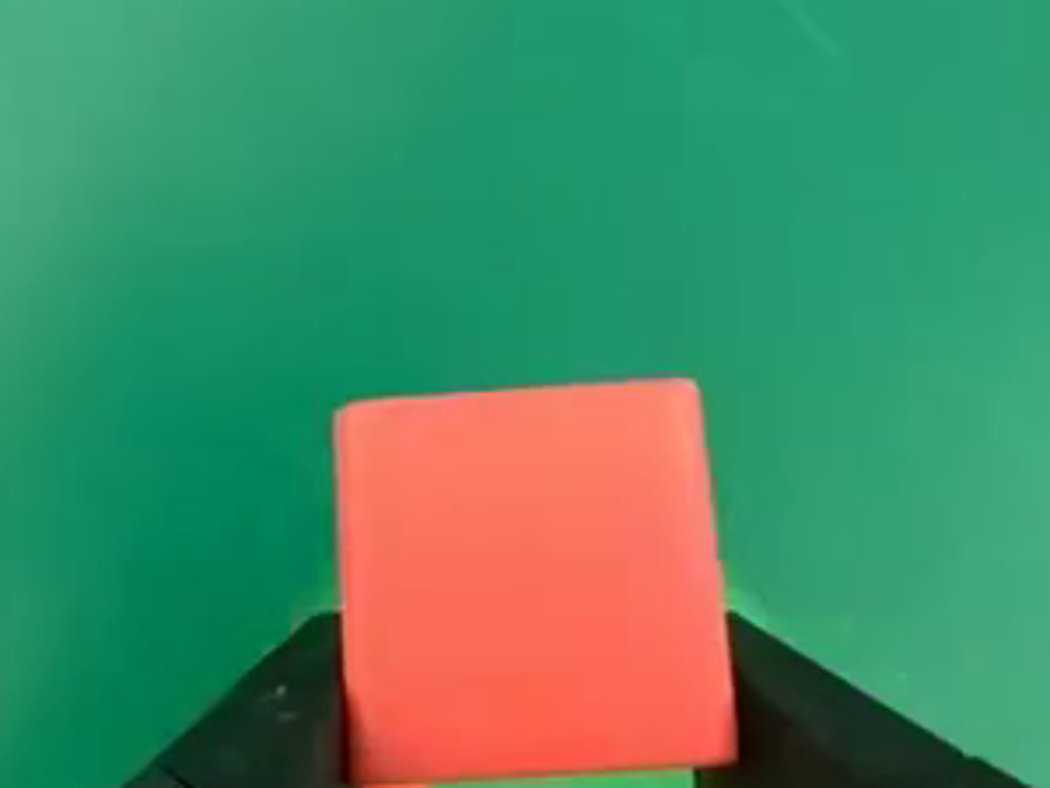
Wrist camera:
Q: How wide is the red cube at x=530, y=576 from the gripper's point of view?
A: Around 3.0 cm, I'd say.
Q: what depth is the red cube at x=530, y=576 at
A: 9.0 cm or so.
